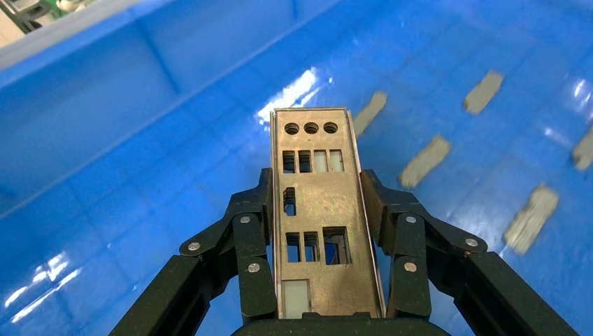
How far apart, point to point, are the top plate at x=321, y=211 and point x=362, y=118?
8.5 cm.
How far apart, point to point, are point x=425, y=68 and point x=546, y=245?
13.7 cm.
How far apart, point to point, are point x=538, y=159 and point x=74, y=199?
28.6 cm.
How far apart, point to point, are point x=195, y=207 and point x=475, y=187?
16.5 cm.
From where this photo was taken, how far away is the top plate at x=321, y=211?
15.0 cm.
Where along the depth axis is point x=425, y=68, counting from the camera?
22.4 cm.
